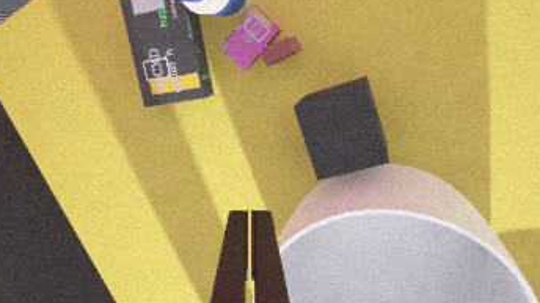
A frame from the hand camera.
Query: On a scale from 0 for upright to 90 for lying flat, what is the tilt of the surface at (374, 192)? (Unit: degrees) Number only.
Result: 1
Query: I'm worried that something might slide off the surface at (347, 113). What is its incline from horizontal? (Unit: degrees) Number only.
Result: 0
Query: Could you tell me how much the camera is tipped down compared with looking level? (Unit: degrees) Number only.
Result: 70
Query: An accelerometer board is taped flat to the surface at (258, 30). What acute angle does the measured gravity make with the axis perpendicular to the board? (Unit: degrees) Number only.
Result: 0
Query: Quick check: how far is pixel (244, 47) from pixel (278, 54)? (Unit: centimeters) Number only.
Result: 6
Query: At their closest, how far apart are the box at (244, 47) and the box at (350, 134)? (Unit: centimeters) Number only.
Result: 6
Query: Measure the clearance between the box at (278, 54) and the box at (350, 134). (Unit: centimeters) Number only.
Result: 4
